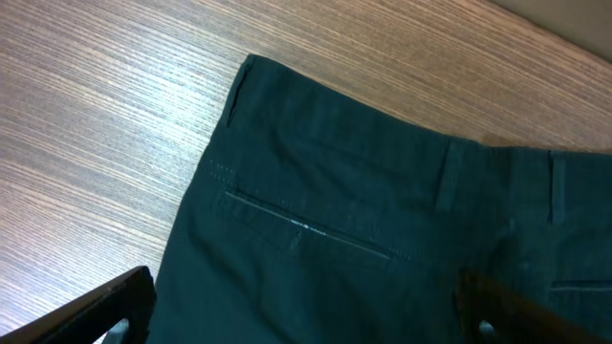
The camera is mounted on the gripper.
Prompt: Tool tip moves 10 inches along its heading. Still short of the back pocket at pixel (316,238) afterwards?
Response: no

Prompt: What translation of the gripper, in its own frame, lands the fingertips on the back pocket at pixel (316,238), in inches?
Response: 0.3 right / 2.7 down / 4.3 forward

